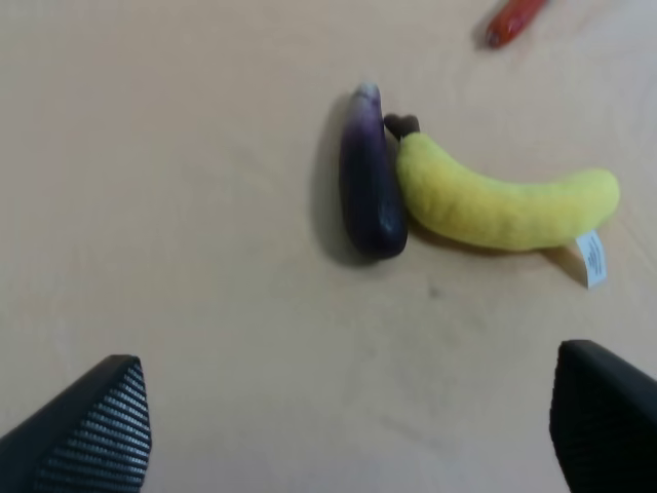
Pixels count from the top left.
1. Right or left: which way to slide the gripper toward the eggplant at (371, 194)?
right
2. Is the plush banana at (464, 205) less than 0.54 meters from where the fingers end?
yes
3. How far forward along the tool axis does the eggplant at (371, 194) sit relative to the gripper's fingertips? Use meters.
roughly 0.303 meters
